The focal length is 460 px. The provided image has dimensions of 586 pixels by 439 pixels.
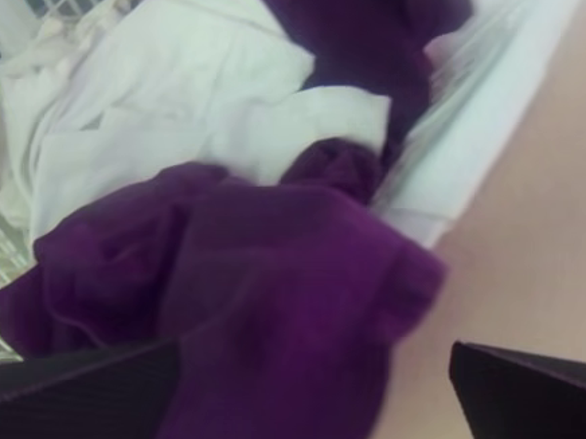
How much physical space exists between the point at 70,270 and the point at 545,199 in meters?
0.231

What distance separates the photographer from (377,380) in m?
0.131

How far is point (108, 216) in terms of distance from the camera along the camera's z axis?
233 millimetres

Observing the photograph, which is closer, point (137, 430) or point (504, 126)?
point (137, 430)

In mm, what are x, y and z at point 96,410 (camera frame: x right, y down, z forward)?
(-34, 32, 70)

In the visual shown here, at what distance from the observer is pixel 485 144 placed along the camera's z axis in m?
0.183

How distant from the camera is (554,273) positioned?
0.187 metres

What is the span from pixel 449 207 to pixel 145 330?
153 millimetres

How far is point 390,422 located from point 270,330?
7.6 cm

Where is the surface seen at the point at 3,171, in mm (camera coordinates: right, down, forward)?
(-277, -48, 379)

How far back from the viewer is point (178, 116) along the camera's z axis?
1.284 feet

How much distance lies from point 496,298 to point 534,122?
3.60 inches

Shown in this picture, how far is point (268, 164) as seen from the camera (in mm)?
368

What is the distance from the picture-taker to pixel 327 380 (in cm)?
12.6

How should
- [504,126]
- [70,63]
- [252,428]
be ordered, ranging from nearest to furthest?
[252,428] → [504,126] → [70,63]

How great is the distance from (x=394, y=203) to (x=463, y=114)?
5.3 cm

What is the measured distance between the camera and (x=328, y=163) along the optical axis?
13.35 inches

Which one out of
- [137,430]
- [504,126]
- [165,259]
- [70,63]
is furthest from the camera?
[70,63]

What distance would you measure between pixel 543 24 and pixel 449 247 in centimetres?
13.8

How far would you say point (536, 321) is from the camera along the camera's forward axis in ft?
0.593

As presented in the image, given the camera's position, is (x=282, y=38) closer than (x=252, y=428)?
No

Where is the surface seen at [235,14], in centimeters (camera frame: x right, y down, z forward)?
(-5.2, -18.5, 38.6)

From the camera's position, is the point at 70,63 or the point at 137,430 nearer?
the point at 137,430
